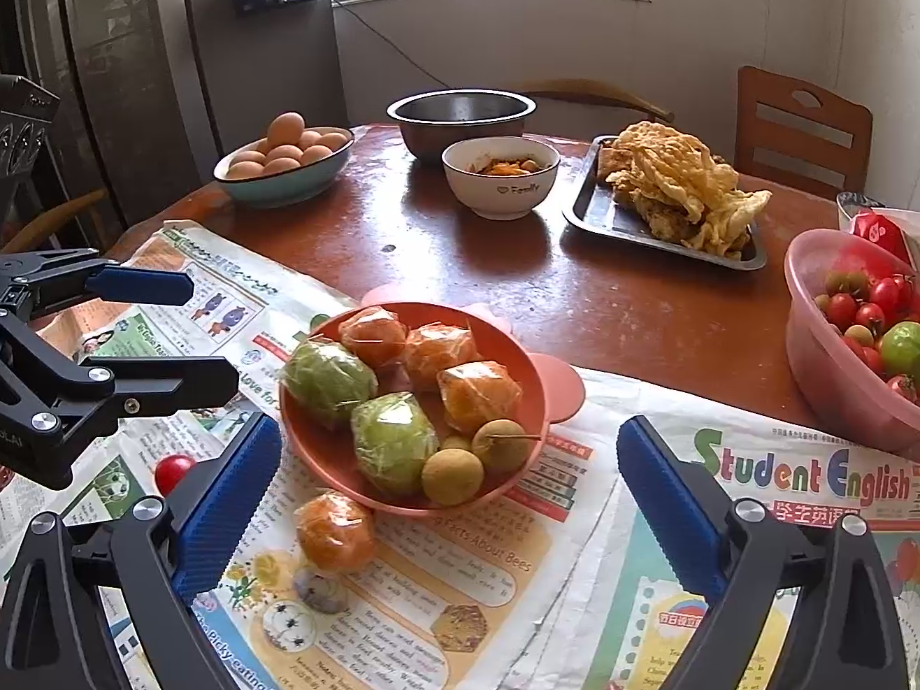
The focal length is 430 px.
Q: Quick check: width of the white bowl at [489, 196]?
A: About 10.0 centimeters, judging by the image.
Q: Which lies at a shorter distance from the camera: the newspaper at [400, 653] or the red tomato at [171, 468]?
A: The nearer one is the newspaper.
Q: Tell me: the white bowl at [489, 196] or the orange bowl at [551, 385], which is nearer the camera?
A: That's the orange bowl.
